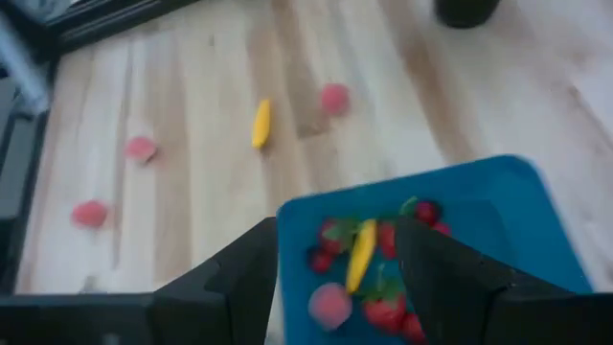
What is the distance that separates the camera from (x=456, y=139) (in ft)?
0.965

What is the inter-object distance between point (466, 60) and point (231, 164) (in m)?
0.276

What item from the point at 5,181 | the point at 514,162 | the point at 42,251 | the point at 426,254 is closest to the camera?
the point at 426,254

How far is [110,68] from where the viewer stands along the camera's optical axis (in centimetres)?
47.0

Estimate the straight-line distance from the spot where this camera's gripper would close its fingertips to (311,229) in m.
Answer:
0.163

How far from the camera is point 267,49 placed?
400mm

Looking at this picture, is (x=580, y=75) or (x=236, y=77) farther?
(x=236, y=77)

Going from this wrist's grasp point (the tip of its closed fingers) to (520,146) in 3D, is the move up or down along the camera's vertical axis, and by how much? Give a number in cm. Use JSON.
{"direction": "up", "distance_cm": 4.4}

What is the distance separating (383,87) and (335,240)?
17.8cm

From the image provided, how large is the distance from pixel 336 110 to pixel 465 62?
0.470 feet

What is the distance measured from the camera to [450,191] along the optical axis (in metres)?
0.248

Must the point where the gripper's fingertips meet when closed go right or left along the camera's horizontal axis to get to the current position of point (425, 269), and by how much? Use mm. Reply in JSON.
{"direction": "right", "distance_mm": 21}

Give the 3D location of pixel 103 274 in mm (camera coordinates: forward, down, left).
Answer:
(336, 109, 223)

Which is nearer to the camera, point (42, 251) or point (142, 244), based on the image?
point (142, 244)

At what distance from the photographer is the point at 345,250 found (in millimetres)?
264

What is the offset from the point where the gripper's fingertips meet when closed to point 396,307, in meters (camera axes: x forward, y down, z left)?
(0.118, 0.079, -0.055)

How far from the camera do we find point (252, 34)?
16.45 inches

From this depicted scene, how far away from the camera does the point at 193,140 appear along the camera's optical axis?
1.230ft

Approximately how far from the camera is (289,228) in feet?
0.801

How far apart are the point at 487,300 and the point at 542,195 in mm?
191

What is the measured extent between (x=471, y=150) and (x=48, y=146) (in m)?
0.545

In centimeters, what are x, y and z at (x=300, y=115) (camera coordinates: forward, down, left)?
(34.9, -6.7, 0.8)

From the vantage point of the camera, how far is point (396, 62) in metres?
0.343

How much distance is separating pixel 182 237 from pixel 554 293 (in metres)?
0.330

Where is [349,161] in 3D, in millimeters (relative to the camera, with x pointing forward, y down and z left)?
(314, -13, -42)

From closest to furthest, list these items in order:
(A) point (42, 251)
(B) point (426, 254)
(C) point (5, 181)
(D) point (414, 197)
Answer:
(B) point (426, 254), (D) point (414, 197), (A) point (42, 251), (C) point (5, 181)
